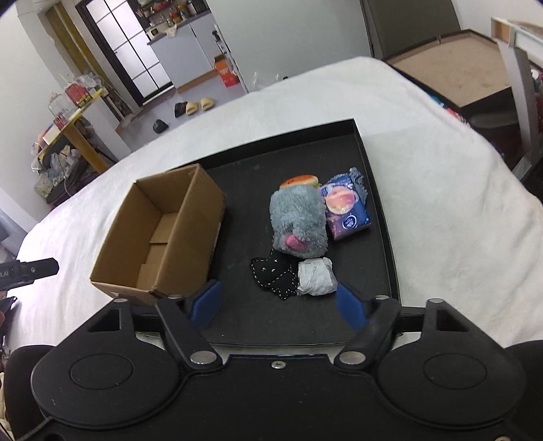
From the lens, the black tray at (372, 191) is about 30.6 cm away.
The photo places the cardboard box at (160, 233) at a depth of 39.8 cm.
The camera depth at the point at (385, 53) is 57.9 cm.
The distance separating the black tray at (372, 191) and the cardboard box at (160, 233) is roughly 34.0 cm.
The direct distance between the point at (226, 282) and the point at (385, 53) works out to 74.5 cm.
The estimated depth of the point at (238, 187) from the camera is 41.4 cm.
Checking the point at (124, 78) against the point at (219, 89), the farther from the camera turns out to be the point at (124, 78).
